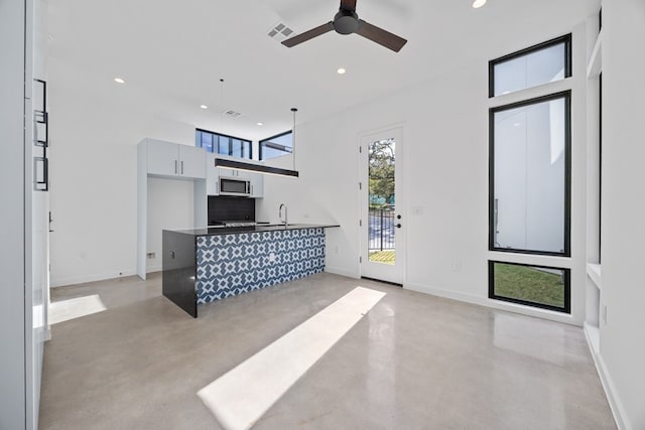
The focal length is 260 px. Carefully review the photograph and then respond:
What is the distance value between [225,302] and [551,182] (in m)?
4.06

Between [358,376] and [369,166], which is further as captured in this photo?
[369,166]

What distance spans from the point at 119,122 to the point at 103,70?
1335mm

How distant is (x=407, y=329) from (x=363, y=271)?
1.97m

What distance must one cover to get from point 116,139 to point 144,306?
3098 millimetres

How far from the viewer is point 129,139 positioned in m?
4.67

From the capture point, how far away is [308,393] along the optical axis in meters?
1.68

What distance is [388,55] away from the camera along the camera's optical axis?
3158 mm

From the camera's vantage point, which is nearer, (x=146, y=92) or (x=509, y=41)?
(x=509, y=41)

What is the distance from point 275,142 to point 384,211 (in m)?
3.51

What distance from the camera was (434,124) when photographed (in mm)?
3672

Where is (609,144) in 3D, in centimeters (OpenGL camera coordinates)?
(195, 48, -180)

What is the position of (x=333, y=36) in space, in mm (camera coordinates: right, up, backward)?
(112, 1893, -2803)

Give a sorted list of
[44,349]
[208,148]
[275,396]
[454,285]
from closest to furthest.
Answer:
[275,396] < [44,349] < [454,285] < [208,148]

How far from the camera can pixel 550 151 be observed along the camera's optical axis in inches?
115

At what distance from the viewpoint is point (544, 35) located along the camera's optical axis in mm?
2787

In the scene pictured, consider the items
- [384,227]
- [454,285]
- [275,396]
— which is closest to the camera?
[275,396]

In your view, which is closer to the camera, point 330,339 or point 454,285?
point 330,339

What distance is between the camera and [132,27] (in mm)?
2637

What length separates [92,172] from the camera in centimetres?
431

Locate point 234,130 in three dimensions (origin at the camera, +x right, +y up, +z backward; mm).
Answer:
(-1986, 1906, -5945)

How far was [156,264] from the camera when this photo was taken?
16.4ft

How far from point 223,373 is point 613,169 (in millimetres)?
2941
